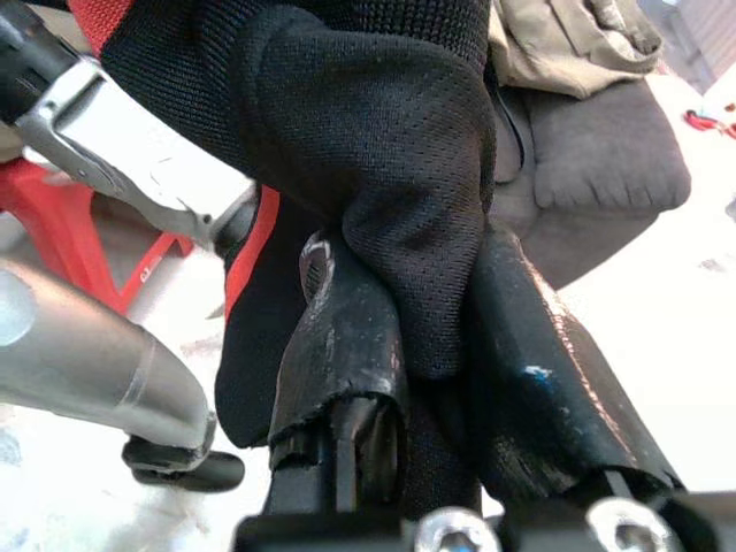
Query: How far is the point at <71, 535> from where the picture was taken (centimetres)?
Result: 73.7
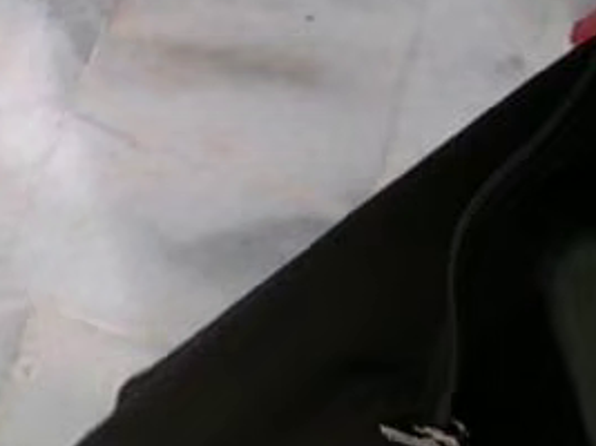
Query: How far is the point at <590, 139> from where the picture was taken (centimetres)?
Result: 9.0
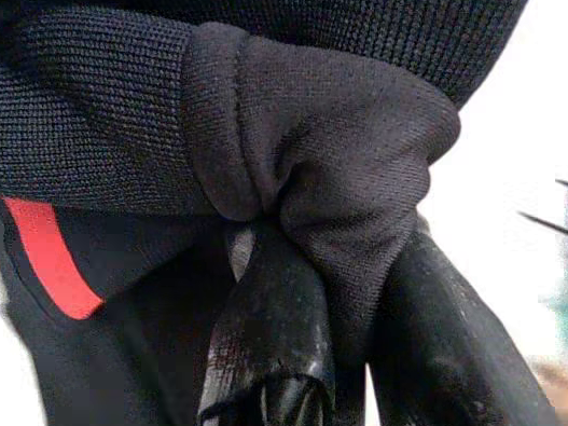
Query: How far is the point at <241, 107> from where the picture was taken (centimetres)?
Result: 6.2
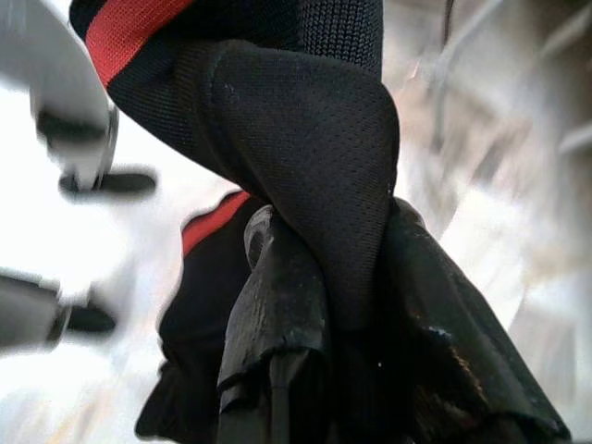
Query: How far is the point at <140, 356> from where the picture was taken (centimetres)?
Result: 74.2
